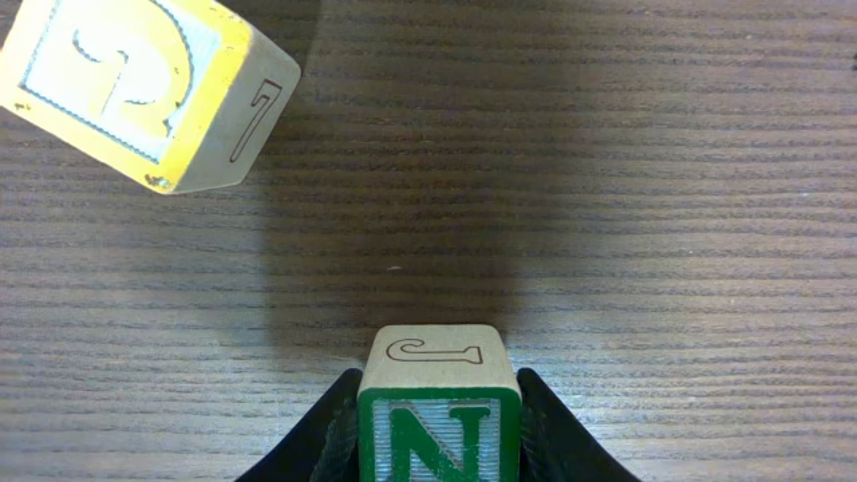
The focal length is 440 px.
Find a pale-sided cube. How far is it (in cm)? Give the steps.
Pixel: (438, 399)
Edge pixels: (358, 403), (520, 403)
Size in the image = 520 - 358 = 162 px
True size ≈ 2.8 cm
Depth = focal length * true size / size in the image = 440 * 2.8 / 162 = 7.6 cm
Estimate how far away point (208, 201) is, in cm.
9.8
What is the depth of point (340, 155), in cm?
9.8
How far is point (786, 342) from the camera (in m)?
0.113
